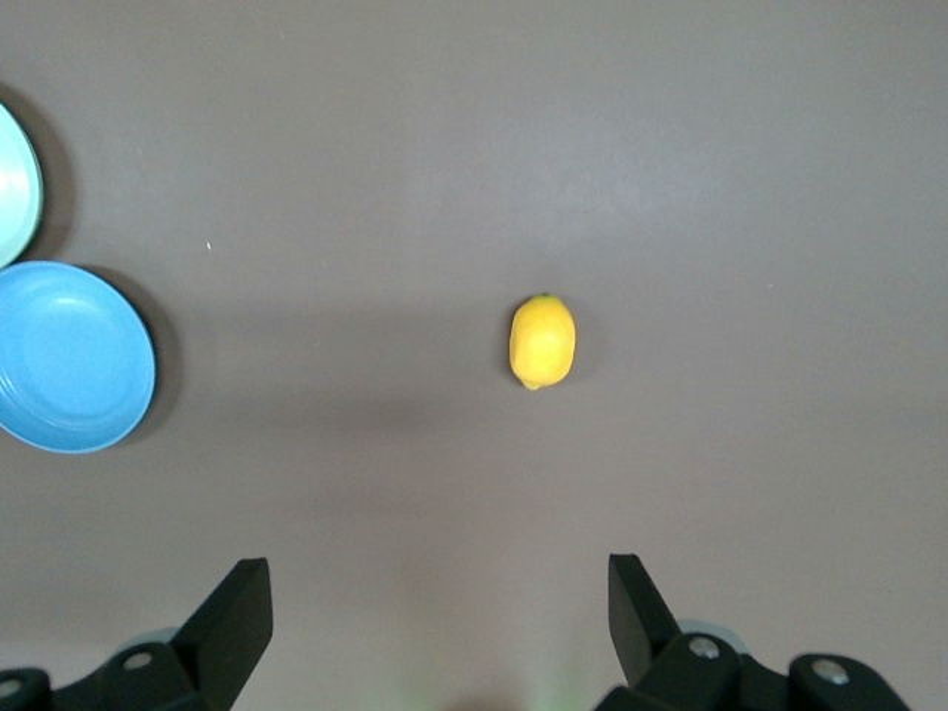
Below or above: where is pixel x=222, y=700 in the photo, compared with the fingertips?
below
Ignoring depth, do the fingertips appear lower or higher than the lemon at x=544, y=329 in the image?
lower
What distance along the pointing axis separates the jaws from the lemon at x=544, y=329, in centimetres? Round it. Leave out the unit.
37
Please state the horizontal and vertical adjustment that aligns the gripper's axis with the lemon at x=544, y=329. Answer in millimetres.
right 76, then up 43
